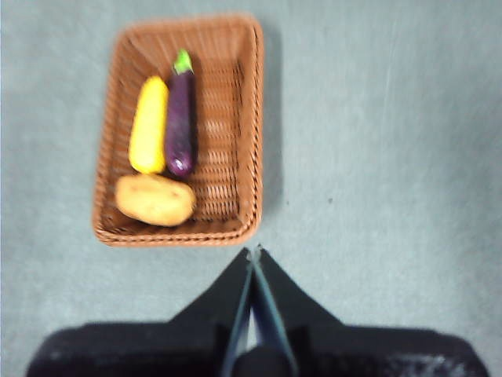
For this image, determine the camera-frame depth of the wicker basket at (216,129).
46.7cm.
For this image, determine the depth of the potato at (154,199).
38.8cm.
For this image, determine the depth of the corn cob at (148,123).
42.9cm.
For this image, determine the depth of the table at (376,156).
44.2cm.
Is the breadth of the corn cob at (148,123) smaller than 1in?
No.
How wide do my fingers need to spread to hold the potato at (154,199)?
5.7cm.
